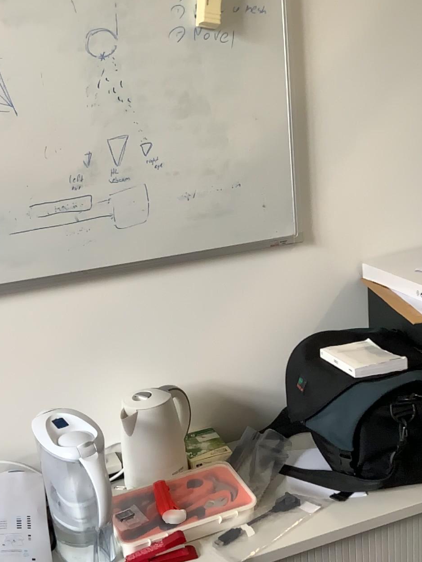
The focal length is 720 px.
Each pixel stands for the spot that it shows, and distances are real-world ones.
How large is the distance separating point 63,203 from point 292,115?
0.55 metres

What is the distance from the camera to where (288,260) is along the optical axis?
1.69 m

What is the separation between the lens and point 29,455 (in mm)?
1560

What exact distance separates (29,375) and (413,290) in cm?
85

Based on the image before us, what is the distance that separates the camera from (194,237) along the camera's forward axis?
1.58 meters

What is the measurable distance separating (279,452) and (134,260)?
549 millimetres

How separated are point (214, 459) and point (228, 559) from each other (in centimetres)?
30

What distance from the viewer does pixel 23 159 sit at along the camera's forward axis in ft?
4.64

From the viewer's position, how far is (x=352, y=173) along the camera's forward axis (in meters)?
1.70

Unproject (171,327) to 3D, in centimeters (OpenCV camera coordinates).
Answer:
(-9, 11, 163)

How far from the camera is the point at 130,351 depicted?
1.61 m

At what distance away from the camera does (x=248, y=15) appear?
1.51m

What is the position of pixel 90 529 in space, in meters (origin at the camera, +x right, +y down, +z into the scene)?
(-0.21, 0.44, 1.27)

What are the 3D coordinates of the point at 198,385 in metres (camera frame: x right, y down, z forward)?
(-0.03, 0.25, 1.69)

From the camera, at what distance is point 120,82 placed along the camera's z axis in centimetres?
145

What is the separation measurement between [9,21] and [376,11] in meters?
0.81

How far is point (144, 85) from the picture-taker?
1.47m

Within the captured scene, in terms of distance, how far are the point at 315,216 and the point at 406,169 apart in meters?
0.28
